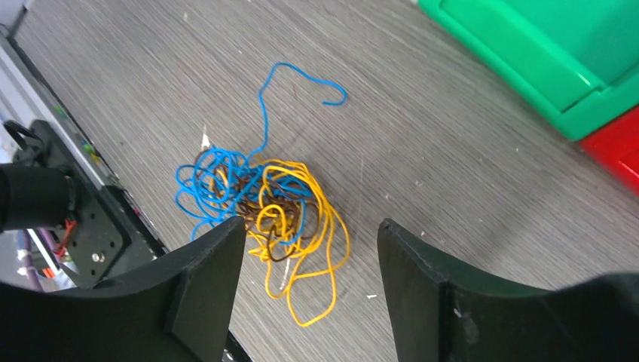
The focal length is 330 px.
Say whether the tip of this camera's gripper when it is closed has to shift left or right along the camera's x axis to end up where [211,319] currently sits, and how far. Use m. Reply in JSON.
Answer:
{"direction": "left", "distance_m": 0.030}

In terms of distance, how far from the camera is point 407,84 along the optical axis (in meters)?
0.227

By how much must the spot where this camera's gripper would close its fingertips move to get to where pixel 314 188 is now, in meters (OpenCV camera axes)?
(0.002, -0.016, 0.086)

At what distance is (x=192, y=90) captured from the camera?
11.72 inches

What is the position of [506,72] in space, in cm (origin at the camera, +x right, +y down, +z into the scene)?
(10.4, -6.1, 17.7)

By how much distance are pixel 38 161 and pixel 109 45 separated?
153 mm

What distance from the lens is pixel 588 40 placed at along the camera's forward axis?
18.6 cm

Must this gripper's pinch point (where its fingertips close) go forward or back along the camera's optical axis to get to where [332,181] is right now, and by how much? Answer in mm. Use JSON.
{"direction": "forward", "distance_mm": 96}

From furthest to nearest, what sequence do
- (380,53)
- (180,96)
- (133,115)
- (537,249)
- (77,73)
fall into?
(77,73) → (133,115) → (180,96) → (380,53) → (537,249)

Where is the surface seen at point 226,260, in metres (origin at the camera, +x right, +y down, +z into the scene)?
(-0.032, 0.027, 0.118)

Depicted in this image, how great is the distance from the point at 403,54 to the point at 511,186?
0.114 m

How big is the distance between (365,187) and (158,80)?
0.748 feet

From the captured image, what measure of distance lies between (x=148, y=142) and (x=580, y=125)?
335mm

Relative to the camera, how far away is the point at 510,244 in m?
0.201

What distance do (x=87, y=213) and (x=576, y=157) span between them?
41.5cm

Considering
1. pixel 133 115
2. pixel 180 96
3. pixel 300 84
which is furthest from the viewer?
pixel 133 115

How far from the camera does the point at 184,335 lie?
0.082 meters

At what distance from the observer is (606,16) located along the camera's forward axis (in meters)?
0.184

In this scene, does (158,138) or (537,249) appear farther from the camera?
(158,138)

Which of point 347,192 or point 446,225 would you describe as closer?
point 446,225

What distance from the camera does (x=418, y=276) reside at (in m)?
0.091

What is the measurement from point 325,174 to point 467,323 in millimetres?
190

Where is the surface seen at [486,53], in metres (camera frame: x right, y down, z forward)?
(0.095, -0.073, 0.180)

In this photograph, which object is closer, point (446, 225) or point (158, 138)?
point (446, 225)

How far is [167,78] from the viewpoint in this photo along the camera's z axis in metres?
0.310

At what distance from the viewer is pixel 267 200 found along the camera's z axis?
0.227m

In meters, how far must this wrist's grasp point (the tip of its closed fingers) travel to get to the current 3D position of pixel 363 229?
0.095
